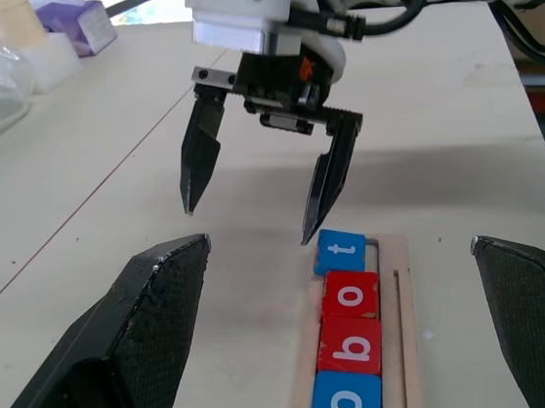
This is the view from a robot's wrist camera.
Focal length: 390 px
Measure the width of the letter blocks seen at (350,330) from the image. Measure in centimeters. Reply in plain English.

From the image, the width of the letter blocks seen at (350,330) is estimated at 3.2 cm.

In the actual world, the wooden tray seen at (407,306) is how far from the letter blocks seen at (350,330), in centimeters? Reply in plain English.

distance from the wooden tray seen at (407,306) to the letter blocks seen at (350,330) is roughly 3.7 cm

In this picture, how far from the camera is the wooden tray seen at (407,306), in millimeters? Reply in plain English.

The z-distance from the camera to the wooden tray seen at (407,306) is 215 mm.

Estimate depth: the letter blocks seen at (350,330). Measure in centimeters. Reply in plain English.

Relative to the camera, the letter blocks seen at (350,330) sits at a depth of 20.5 cm.

